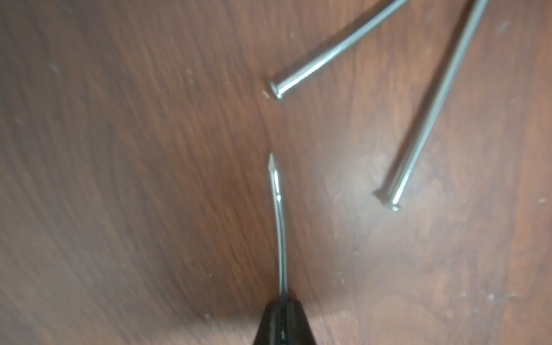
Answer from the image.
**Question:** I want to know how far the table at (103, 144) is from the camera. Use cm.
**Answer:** Approx. 7.0 cm.

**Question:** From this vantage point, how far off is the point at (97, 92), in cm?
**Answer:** Approx. 6.5 cm.

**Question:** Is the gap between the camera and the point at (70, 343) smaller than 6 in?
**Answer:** Yes.

